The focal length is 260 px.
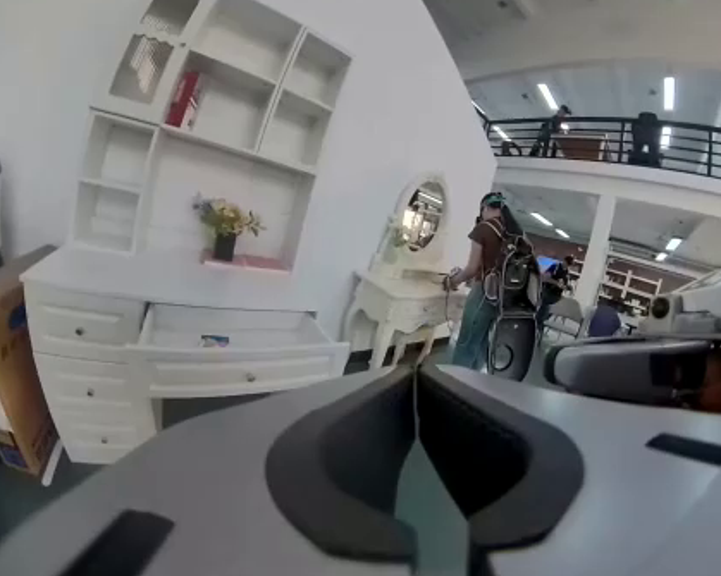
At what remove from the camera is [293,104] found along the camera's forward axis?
3.622ft

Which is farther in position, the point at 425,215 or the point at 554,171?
the point at 554,171

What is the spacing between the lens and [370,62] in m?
1.252

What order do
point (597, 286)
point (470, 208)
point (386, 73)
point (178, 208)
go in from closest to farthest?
point (178, 208) < point (386, 73) < point (470, 208) < point (597, 286)

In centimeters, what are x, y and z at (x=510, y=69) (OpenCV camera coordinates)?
(259.0, -398.4, 317.8)

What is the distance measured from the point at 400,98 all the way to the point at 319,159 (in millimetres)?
860

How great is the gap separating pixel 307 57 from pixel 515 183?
4010 millimetres

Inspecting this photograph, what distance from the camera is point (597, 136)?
2654 millimetres

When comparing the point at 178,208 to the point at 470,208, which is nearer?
the point at 178,208

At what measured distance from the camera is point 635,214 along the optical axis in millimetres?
2553

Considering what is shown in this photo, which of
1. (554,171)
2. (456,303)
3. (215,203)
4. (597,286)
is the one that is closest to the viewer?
(215,203)

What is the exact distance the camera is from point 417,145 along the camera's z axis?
1.668 m

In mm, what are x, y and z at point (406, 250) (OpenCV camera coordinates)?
(337, -276, 1868)

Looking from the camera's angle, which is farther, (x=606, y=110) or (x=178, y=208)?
(x=606, y=110)

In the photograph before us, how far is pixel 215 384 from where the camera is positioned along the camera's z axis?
65.0 cm

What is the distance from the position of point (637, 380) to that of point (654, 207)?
14.666ft

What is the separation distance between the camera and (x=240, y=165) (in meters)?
1.190

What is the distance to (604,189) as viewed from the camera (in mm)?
2514

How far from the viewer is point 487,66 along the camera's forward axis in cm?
349.5

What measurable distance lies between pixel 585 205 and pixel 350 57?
460.3 centimetres

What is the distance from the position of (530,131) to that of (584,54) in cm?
172.6

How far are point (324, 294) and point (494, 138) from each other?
4662mm

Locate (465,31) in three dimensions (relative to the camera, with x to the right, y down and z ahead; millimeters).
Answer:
(1918, -5262, 3468)
